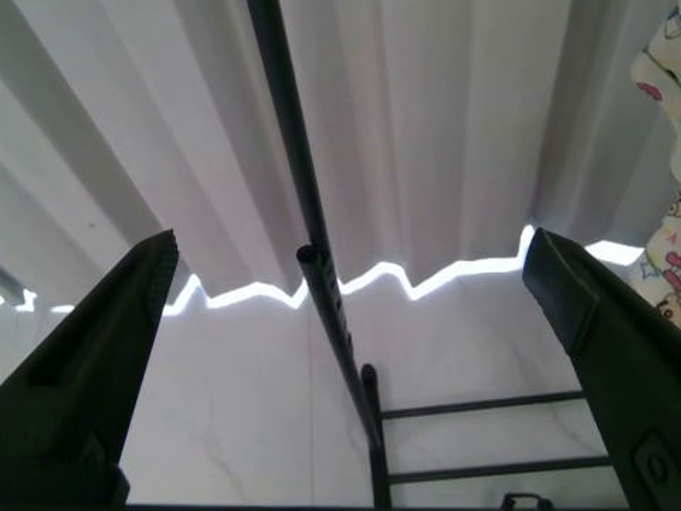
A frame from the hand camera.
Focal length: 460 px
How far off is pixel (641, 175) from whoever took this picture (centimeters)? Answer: I'd estimate 108.3cm.
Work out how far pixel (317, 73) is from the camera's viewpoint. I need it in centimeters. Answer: Depth: 82.3cm.
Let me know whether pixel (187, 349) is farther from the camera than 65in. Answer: Nope
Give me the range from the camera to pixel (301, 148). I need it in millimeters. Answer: Roughly 333mm from the viewpoint.
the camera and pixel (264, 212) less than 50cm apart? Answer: Nope
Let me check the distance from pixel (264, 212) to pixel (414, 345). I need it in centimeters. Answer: Around 50.8cm, point to point.
